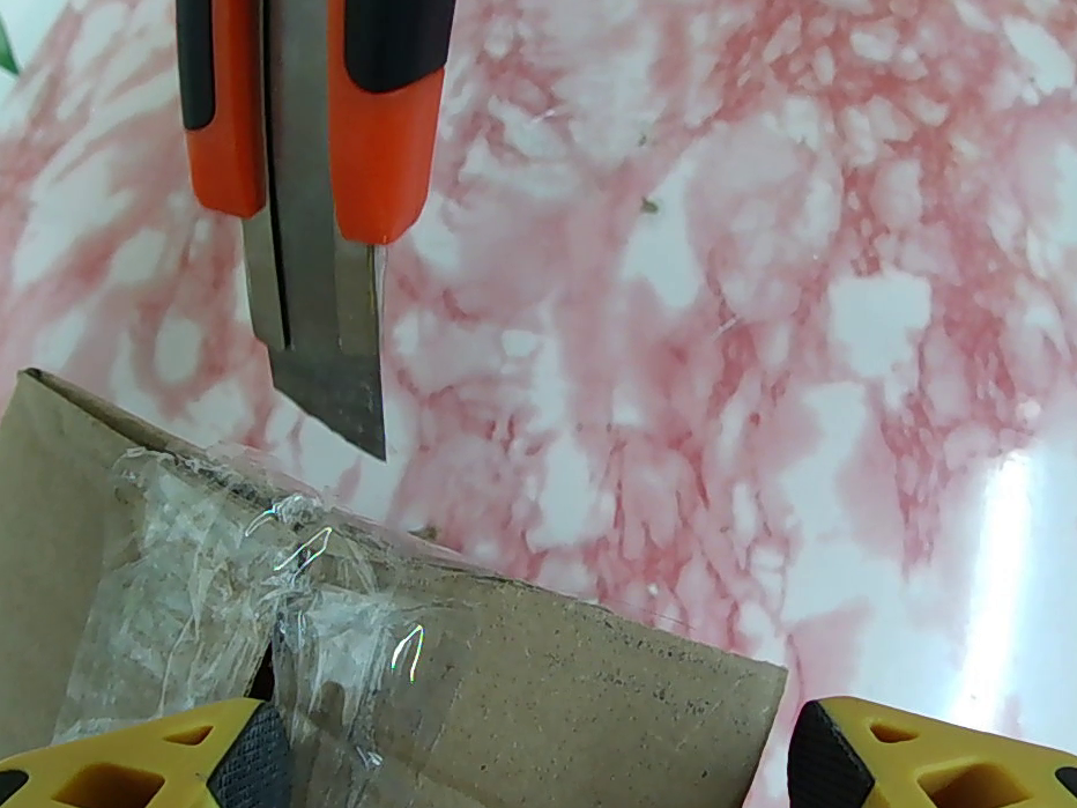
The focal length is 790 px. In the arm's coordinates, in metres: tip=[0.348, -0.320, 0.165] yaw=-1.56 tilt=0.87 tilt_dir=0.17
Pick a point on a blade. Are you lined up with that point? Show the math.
Blade: at (326, 362)
Spot straight below the gripper: (495, 719)
Error right in the image ≈ -0.022 m
Error up in the image ≈ 0.046 m
Image right, in the arm's axes = (cos(yaw), sin(yaw)) = (cos(-1.56), sin(-1.56)) = (0.011, -1.000)
Image up, in the arm's axes = (-sin(yaw), cos(yaw)) = (1.000, 0.011)
Move = error right × image right + error up × image up = -0.022 × (0.011, -1.000) + 0.046 × (1.000, 0.011) = (0.046, 0.023) m
Goal = tip + move = (0.348, -0.320) + (0.046, 0.023) = (0.394, -0.297) m
Distance to move = √(0.046² + 0.023²) = 0.051 m
Lined up (within 0.02 m)? 0.051 ≥ 0.02, so no
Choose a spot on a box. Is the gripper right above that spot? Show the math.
Box: at (547, 772)
Spot straight below the gripper: (495, 719)
Error right in the image ≈ 0.007 m
Error up in the image ≈ -0.006 m
Image right, in the arm's axes = (cos(yaw), sin(yaw)) = (cos(-1.56), sin(-1.56)) = (0.011, -1.000)
Image up, in the arm's axes = (-sin(yaw), cos(yaw)) = (1.000, 0.011)
Move = error right × image right + error up × image up = 0.007 × (0.011, -1.000) + (-0.006) × (1.000, 0.011) = (-0.006, -0.007) m
Goal = tip + move = (0.348, -0.320) + (-0.006, -0.007) = (0.342, -0.327) m
Distance to move = √((-0.006)² + (-0.007)²) = 0.009 m
Lined up (within 0.02 m)? 0.009 < 0.02, so yes
